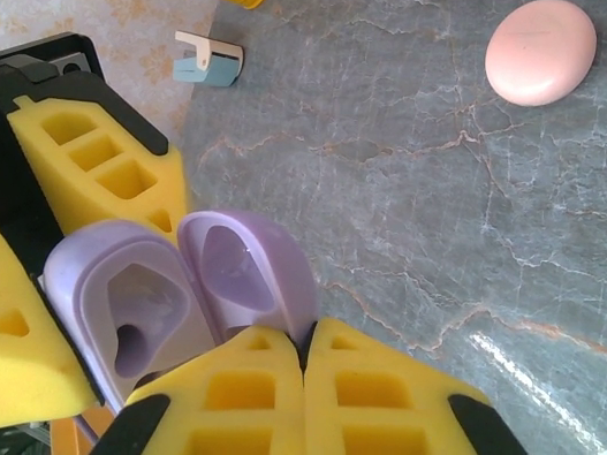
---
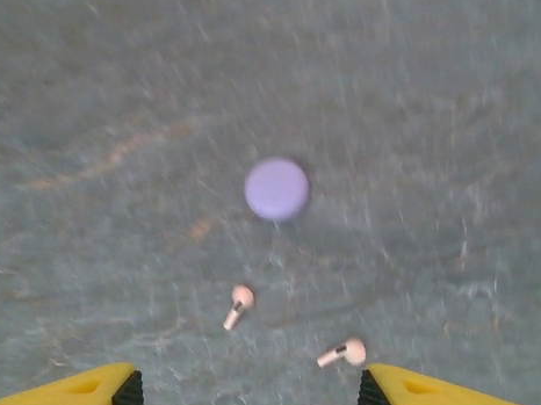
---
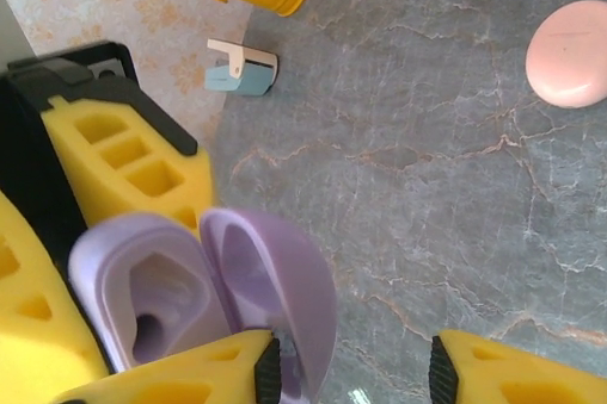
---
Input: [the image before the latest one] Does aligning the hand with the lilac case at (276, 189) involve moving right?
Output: yes
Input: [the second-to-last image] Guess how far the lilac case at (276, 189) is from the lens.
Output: Its depth is about 34.2 centimeters.
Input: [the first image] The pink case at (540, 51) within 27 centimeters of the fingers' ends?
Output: yes
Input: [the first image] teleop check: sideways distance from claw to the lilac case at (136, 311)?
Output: I'd say 3.2 centimeters left.
